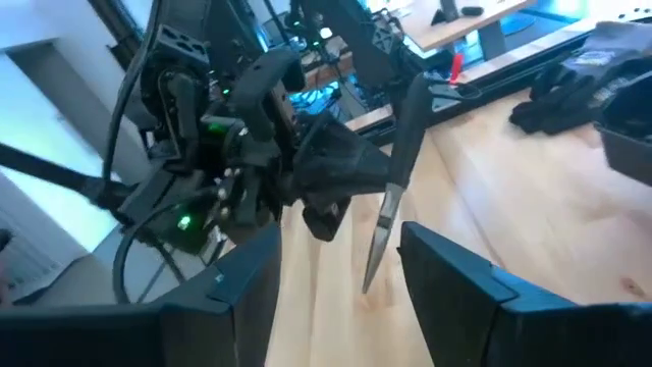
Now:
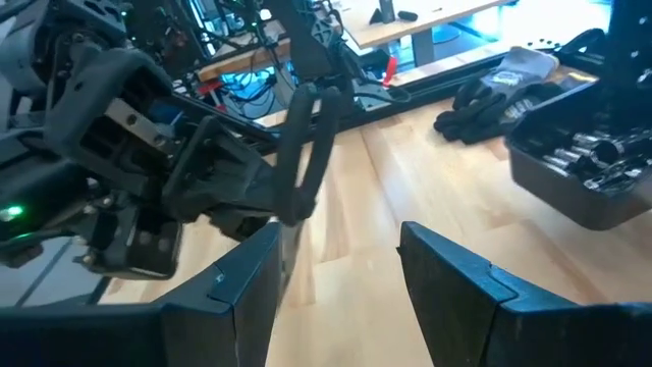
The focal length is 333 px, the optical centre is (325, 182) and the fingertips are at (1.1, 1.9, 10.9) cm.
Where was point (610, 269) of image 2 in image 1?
out of view
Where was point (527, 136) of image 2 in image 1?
[623, 116]
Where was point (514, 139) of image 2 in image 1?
[608, 121]
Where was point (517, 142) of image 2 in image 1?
[611, 124]
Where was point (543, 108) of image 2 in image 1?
[640, 82]
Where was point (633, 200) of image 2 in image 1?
out of view
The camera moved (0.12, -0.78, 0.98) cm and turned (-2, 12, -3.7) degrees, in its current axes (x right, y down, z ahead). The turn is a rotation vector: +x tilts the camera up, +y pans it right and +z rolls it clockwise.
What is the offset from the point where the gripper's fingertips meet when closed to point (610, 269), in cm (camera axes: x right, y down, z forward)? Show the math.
In image 1: out of view, so can't triangulate
Depth by eye ≈ 25.6 cm
Right of the camera ≈ 22.3 cm
Down from the camera ≈ 6.8 cm
From the fingertips = (right, down, depth) - fingertips = (22.3, 6.8, 25.6) - (1.1, 1.9, 10.9) = (21.2, 4.9, 14.7) cm
Between the fingers? no
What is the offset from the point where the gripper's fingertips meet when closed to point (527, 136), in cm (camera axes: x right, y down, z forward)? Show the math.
In image 1: (623, 116)
Lens distortion: small
Without the rotation = (623, 116) rotated by (2, -12, 3.7) degrees = (520, 129)
Shift in x = 520 - 527 = -7 px, too small to triangulate
Depth by eye ≈ 27.7 cm
Right of the camera ≈ 17.0 cm
Down from the camera ≈ -3.9 cm
From the fingertips = (right, down, depth) - fingertips = (17.0, -3.9, 27.7) - (1.1, 1.9, 10.9) = (15.9, -5.8, 16.8) cm
Between the fingers? no
